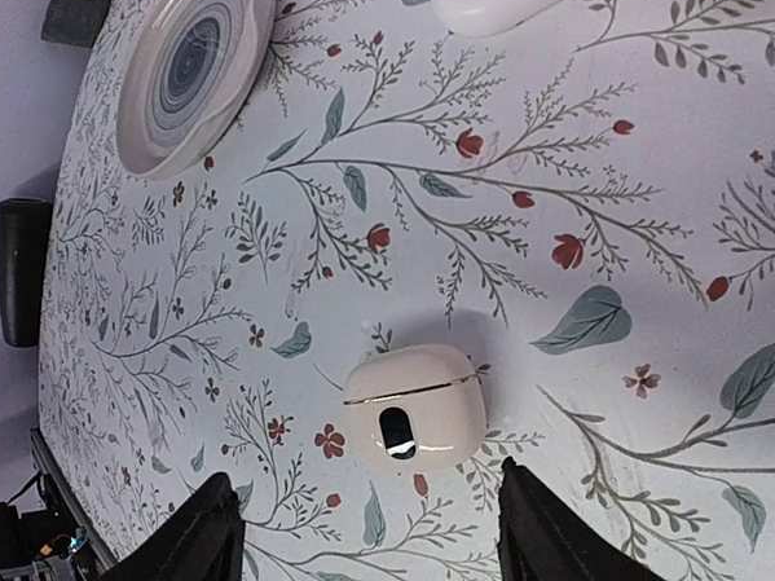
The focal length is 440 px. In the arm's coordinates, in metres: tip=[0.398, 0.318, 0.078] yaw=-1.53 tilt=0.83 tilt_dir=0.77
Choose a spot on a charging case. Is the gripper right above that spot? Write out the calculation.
Charging case: pixel (414, 403)
Spot straight below the gripper: (460, 445)
Offset right in the image ≈ -0.014 m
Offset up in the image ≈ 0.015 m
Image right, in the arm's axes = (cos(yaw), sin(yaw)) = (cos(-1.53), sin(-1.53)) = (0.041, -0.999)
Image up, in the arm's axes = (-sin(yaw), cos(yaw)) = (0.999, 0.041)
Move = offset right * image right + offset up * image up = -0.014 * (0.041, -0.999) + 0.015 * (0.999, 0.041) = (0.014, 0.015) m
Goal = tip + move = (0.398, 0.318) + (0.014, 0.015) = (0.412, 0.333) m
Distance to move = sqrt(0.014^2 + 0.015^2) = 0.021 m
Lined up (within 0.02 m)? 0.021 >= 0.02, so no
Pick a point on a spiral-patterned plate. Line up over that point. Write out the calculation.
Spiral-patterned plate: pixel (201, 47)
Spot straight below the gripper: (460, 445)
Offset right in the image ≈ -0.178 m
Offset up in the image ≈ 0.236 m
Image right, in the arm's axes = (cos(yaw), sin(yaw)) = (cos(-1.53), sin(-1.53)) = (0.041, -0.999)
Image up, in the arm's axes = (-sin(yaw), cos(yaw)) = (0.999, 0.041)
Move = offset right * image right + offset up * image up = -0.178 * (0.041, -0.999) + 0.236 * (0.999, 0.041) = (0.228, 0.187) m
Goal = tip + move = (0.398, 0.318) + (0.228, 0.187) = (0.626, 0.505) m
Distance to move = sqrt(0.228^2 + 0.187^2) = 0.295 m
Lined up before the move (within 0.02 m)? 0.295 >= 0.02, so no
